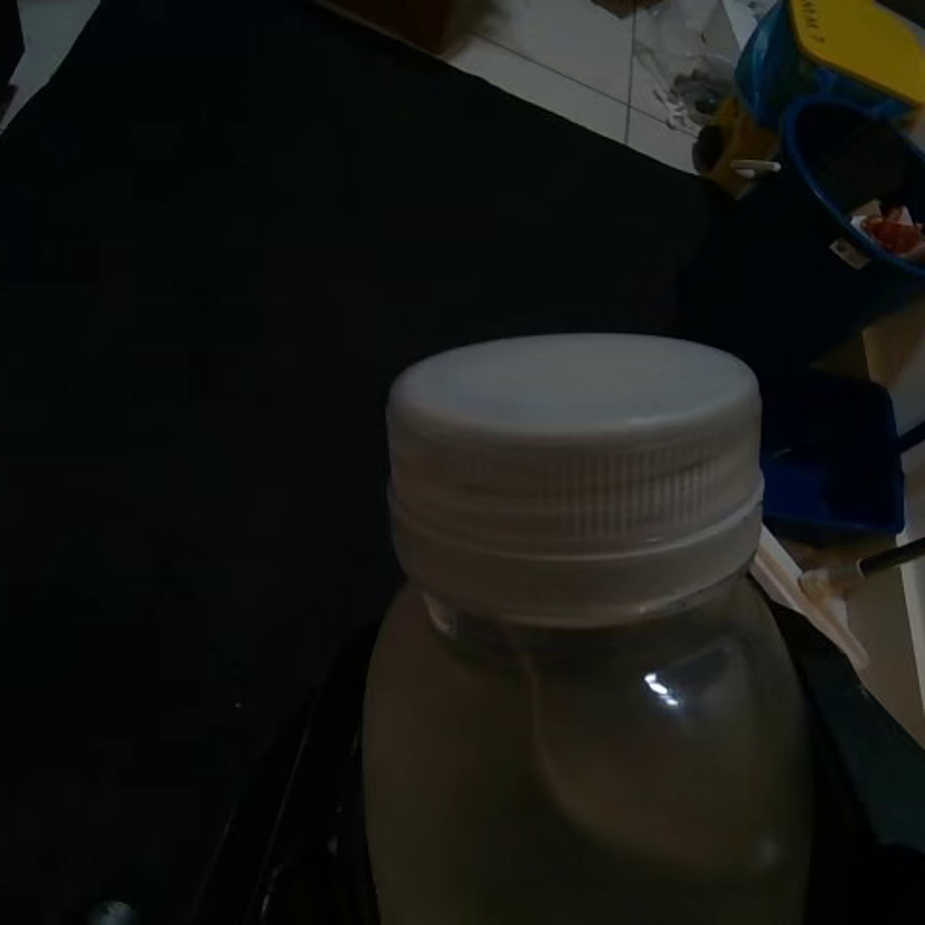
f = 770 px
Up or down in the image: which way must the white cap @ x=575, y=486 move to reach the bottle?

down

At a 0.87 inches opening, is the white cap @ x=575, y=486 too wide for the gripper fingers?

yep

